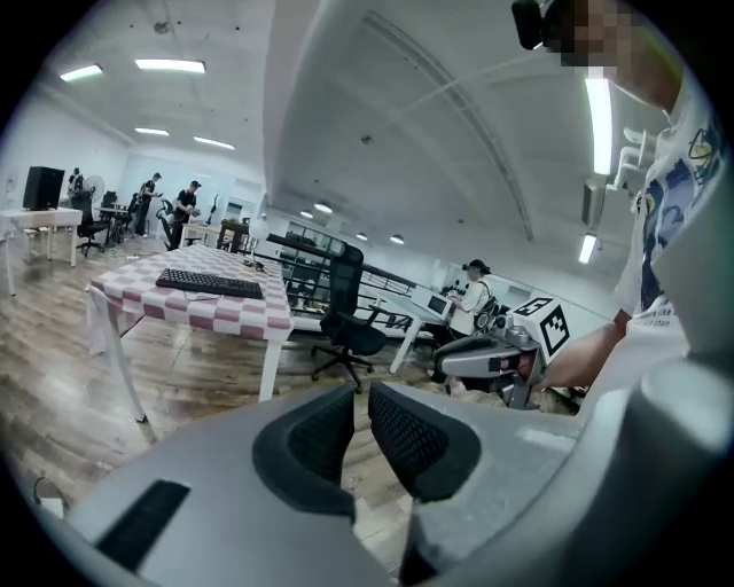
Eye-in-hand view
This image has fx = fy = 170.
* **the surface at column 260, row 204 z-depth (m):** 4.9
* **range to the surface at column 482, row 177 (m):** 2.6
* **closest to lens, the surface at column 520, row 259 or the surface at column 264, row 343:** surface at column 264, row 343
